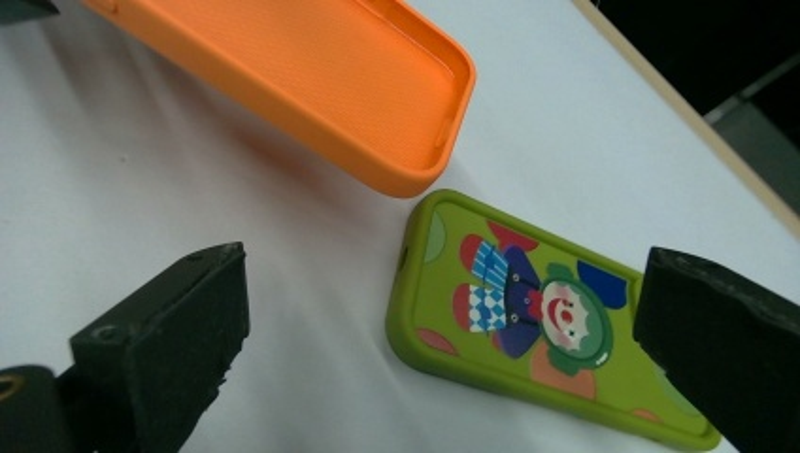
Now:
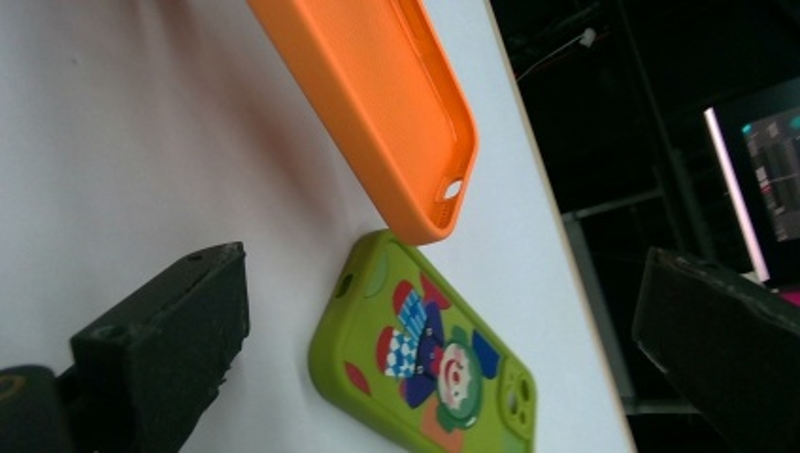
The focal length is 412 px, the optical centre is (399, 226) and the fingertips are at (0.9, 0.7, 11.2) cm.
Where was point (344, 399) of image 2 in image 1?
[429, 364]
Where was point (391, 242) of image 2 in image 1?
[442, 203]
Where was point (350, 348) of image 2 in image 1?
[420, 315]
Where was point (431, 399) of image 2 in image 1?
[537, 345]
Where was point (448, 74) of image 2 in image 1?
[417, 19]
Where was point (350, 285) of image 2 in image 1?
[407, 257]
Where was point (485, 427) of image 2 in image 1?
[624, 361]
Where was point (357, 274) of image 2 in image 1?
[411, 244]
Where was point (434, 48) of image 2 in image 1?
[390, 1]
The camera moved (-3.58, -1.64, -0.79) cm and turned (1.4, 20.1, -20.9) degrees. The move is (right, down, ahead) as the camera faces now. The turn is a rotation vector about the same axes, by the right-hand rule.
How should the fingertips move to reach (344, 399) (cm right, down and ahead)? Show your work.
In image 1: (429, 364)
Lens distortion: small
With the camera's turn undone = (429, 364) rotated by (-1.4, -20.1, 20.9) degrees = (226, 358)
Parallax in x = 226 - 344 = -118 px
Pixels from centre = 226 - 399 = -173 px
Depth = (focal length * move right - pixels from centre * move ahead) / parallax = (412 * (-3.58) - (-173) * (-0.79)) / (-118) = (-1474.96 - 136.67) / (-118) = -1611.63 / (-118) = 13.7 cm
Right of the camera = (x - centre x) * depth / focal length = (344 - 399) * 13.7 / 412 = -1.8 cm
Down from the camera = (y - centre y) * depth / focal length = (399 - 226) * 13.7 / 412 = 5.8 cm
From the fingertips = (right, down, depth) - fingertips = (-1.8, 5.8, 13.7) - (0.9, 0.7, 11.2) = (-2.7, 5.1, 2.5) cm
Between the fingers? no
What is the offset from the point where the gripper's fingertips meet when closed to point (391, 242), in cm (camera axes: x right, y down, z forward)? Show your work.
In image 1: (442, 203)
Lens distortion: small
With the camera's turn undone = (442, 203) rotated by (-1.4, -20.1, 20.9) degrees = (302, 203)
Parallax in x = 302 - 391 = -89 px
Pixels from centre = 302 - 399 = -97 px
Depth = (focal length * move right - pixels from centre * move ahead) / parallax = (412 * (-3.58) - (-97) * (-0.79)) / (-89) = (-1474.96 - 76.63) / (-89) = -1551.59 / (-89) = 17.4 cm
Right of the camera = (x - centre x) * depth / focal length = (391 - 399) * 17.4 / 412 = -0.3 cm
Down from the camera = (y - centre y) * depth / focal length = (242 - 226) * 17.4 / 412 = 0.7 cm
From the fingertips = (right, down, depth) - fingertips = (-0.3, 0.7, 17.4) - (0.9, 0.7, 11.2) = (-1.2, 0.0, 6.2) cm
Between the fingers? no
